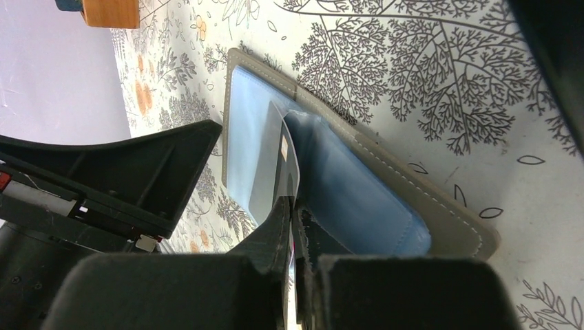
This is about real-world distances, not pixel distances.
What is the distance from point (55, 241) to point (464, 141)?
187 millimetres

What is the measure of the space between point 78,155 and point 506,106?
19.4cm

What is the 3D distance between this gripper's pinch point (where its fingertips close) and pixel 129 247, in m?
0.091

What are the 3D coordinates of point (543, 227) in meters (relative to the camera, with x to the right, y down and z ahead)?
(0.067, 0.016, 0.080)

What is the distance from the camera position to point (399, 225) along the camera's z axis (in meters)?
0.112

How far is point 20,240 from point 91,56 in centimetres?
43.5

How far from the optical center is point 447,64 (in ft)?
0.292

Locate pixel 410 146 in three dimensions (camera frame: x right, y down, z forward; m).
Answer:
(0.041, -0.008, 0.105)

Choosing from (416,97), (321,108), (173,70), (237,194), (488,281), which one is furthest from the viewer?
(173,70)

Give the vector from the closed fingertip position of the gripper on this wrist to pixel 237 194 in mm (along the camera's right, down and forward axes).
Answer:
(-41, 1, 69)

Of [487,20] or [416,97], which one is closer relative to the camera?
[487,20]

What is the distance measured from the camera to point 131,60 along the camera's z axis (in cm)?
38.5

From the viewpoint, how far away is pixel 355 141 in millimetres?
122

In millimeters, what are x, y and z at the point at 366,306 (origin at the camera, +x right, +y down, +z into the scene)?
(7, 14, 30)

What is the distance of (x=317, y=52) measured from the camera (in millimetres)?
129

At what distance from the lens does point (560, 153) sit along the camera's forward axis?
0.242ft

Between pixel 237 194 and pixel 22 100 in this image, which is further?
pixel 22 100

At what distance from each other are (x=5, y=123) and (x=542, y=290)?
0.619 metres

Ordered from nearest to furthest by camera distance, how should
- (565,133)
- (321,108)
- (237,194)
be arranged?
(565,133) < (321,108) < (237,194)

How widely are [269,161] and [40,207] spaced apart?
11.5 cm

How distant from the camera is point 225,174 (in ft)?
0.754

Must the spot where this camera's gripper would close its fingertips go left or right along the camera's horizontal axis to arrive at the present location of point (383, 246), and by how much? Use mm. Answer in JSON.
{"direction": "right", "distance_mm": 37}

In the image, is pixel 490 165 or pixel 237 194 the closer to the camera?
pixel 490 165

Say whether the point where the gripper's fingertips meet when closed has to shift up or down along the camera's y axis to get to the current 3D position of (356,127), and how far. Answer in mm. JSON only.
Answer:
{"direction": "up", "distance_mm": 35}

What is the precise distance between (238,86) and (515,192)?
0.146 meters

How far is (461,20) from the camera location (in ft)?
0.274

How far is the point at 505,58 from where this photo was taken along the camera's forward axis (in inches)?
3.06
